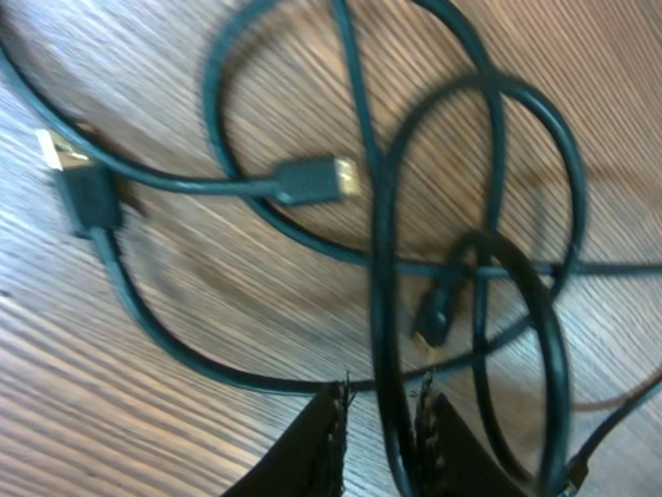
Would the gripper have to move left or right to meet the small plug at column 313, row 180?
Left
How far must the end effector move forward until its tips are level with the small plug at column 313, row 180?
7.0 centimeters
As seen by the hand camera, should the hand move up or down to line up on the small plug at column 313, row 180?
Up
